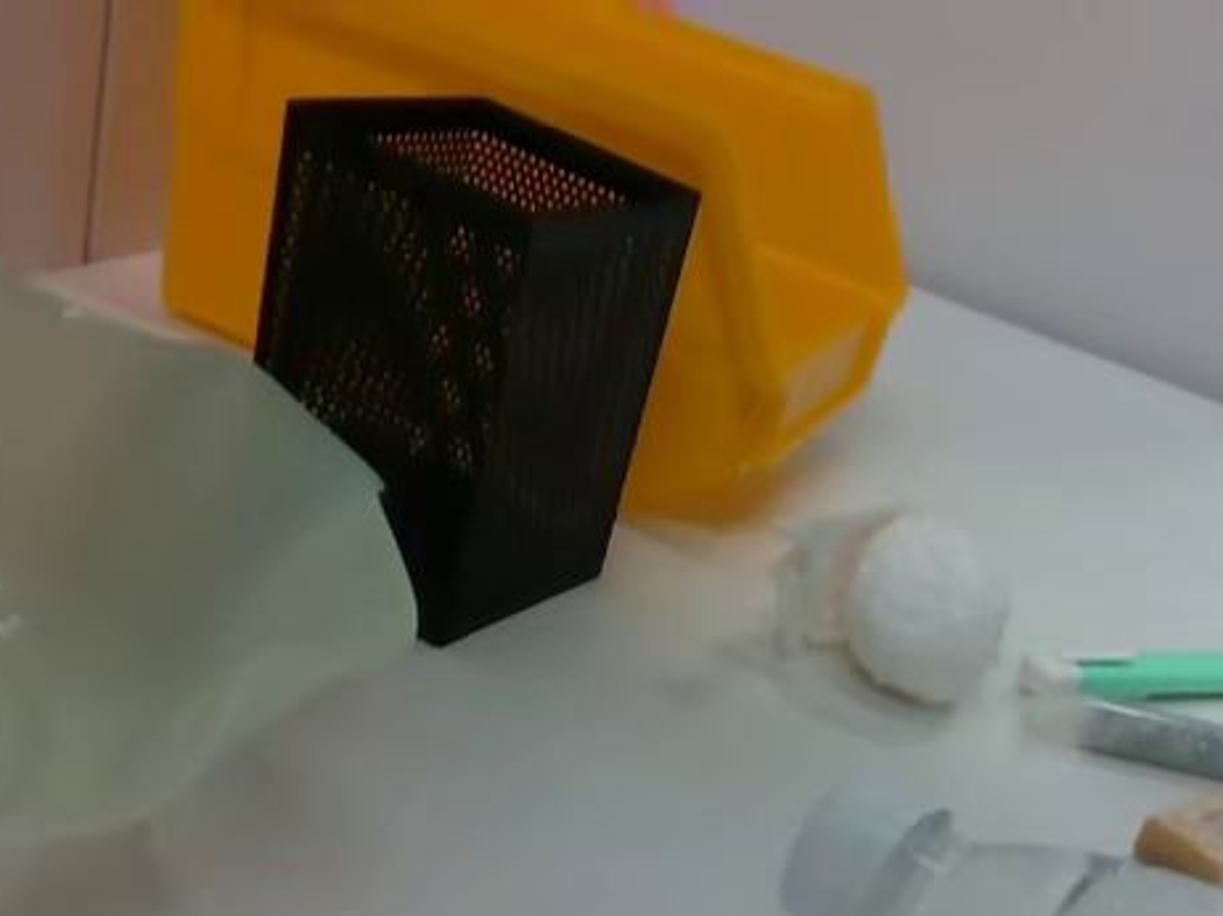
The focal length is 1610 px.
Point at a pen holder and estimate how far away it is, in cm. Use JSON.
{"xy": [472, 271], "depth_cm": 35.5}
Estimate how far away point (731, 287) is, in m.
0.444
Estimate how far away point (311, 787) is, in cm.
34.1
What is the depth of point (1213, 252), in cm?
80.5
